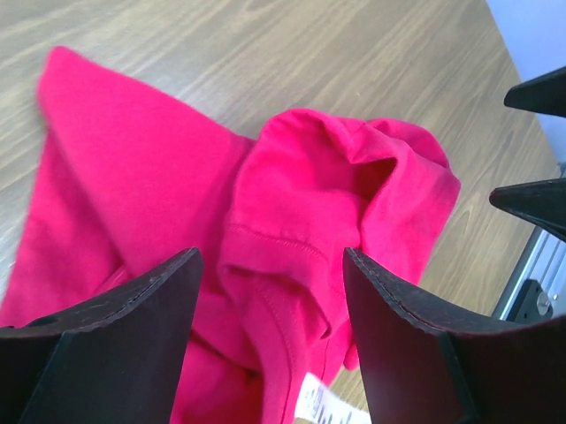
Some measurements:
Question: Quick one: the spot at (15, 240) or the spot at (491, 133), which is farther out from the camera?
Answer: the spot at (491, 133)

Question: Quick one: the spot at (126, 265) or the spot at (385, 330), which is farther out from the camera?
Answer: the spot at (126, 265)

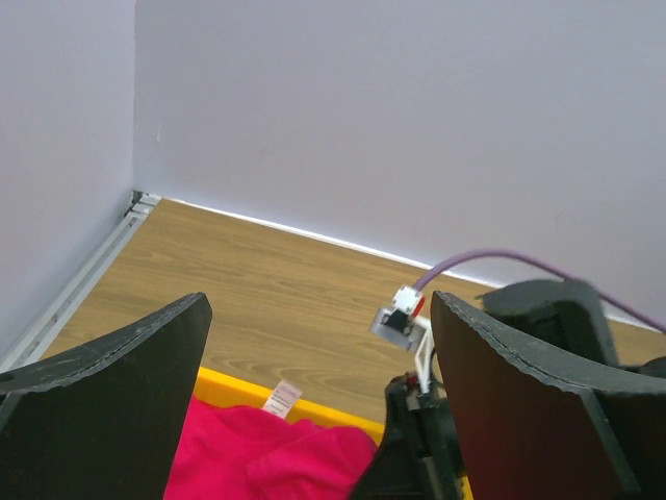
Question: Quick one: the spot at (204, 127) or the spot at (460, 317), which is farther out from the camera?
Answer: the spot at (204, 127)

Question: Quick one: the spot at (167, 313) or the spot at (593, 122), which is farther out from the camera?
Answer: the spot at (593, 122)

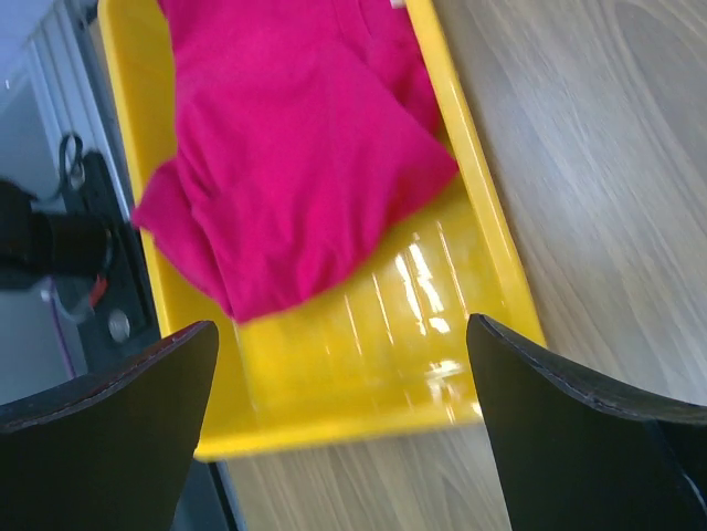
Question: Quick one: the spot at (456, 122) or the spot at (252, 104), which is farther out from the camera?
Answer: the spot at (252, 104)

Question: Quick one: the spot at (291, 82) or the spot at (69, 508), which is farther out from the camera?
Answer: the spot at (291, 82)

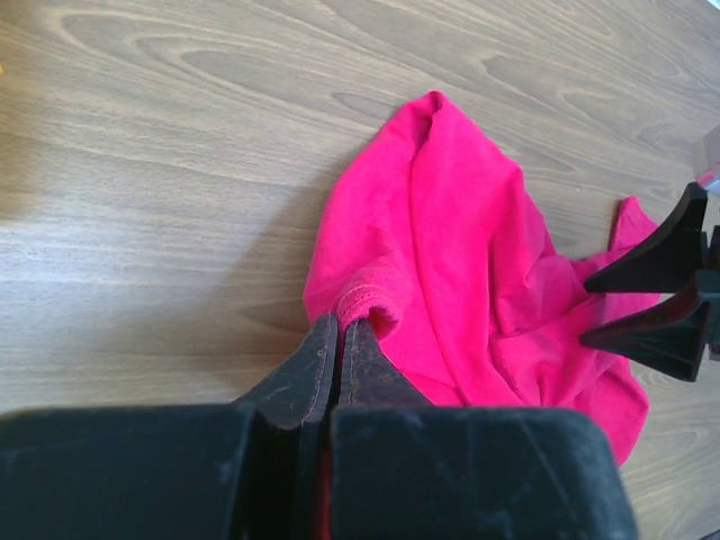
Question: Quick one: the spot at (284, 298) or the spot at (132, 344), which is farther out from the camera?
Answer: the spot at (284, 298)

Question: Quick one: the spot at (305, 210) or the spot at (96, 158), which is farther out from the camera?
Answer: the spot at (305, 210)

